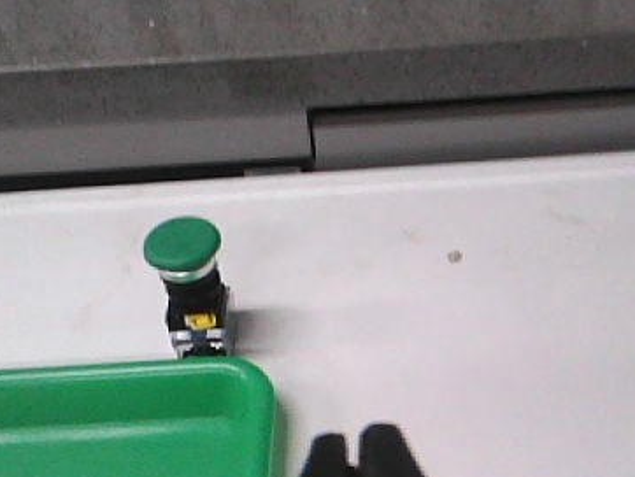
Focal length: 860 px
**Question:** What is the distance between the camera and pixel column 356, row 430 in cm?
**Answer:** 42.9 centimeters

**Question:** Can you measure pixel column 444, row 116 to pixel column 288, row 318 in cm?
**Answer:** 18.2 centimeters

**Question:** Let me know the depth of pixel column 585, row 383. Measure in cm.
**Answer:** 43.8 centimeters

**Question:** Tell me how far it is between pixel column 325, row 442 and pixel column 349, row 41. Measure in cm.
**Answer:** 44.5 centimeters

**Question:** Could you check which is nearer to the camera, pixel column 349, row 41 or pixel column 325, row 442?
**Answer:** Pixel column 325, row 442

